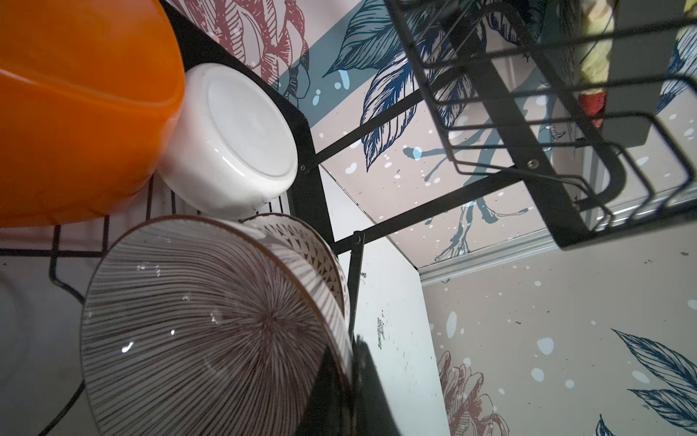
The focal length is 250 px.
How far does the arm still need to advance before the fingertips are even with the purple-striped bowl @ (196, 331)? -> 2.6 centimetres
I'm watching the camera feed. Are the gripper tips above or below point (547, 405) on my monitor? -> above
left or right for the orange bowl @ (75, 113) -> left
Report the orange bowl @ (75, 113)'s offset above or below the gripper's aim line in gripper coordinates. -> 7.9 centimetres up
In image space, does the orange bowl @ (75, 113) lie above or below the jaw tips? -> above
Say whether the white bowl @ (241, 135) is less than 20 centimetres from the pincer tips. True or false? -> true
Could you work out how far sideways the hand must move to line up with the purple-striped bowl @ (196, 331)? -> 7.5 centimetres left
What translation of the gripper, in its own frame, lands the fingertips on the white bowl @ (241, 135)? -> 7.2 centimetres left, 5.6 centimetres up and 11.8 centimetres forward
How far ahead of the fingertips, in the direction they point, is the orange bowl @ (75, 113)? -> 2.8 centimetres
